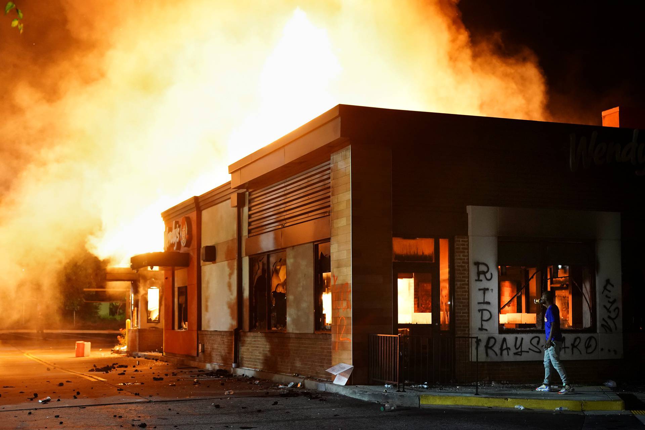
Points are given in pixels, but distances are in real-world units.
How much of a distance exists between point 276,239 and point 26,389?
263 inches

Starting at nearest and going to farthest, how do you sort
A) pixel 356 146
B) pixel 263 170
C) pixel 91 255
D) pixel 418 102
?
pixel 356 146
pixel 263 170
pixel 418 102
pixel 91 255

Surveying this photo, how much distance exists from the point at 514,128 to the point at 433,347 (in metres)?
5.24

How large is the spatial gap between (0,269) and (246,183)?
44175 mm

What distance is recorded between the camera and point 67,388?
15.6 meters

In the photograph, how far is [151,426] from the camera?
10070 mm

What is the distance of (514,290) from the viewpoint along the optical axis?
15.4 m

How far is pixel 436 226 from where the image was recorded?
14.9 meters

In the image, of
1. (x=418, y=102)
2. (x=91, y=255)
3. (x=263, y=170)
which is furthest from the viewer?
(x=91, y=255)

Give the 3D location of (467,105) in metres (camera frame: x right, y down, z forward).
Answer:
(4.83, -3.65, 23.81)

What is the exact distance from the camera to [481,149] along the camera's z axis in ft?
50.6

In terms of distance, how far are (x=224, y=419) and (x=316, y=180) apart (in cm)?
699

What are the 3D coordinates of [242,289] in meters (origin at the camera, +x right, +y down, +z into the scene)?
(-2.27, 2.11, 20.27)

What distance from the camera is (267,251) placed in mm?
18859

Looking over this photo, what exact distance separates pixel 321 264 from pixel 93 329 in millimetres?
58046

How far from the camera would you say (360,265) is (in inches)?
566

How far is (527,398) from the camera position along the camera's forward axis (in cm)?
1179

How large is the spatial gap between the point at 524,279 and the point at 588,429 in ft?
19.7

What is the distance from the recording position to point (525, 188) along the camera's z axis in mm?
15758

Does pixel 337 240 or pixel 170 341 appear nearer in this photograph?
pixel 337 240

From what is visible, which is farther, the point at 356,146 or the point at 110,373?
the point at 110,373

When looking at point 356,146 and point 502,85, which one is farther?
point 502,85

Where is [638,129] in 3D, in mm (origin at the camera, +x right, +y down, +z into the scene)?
(7122, -1916, 16125)
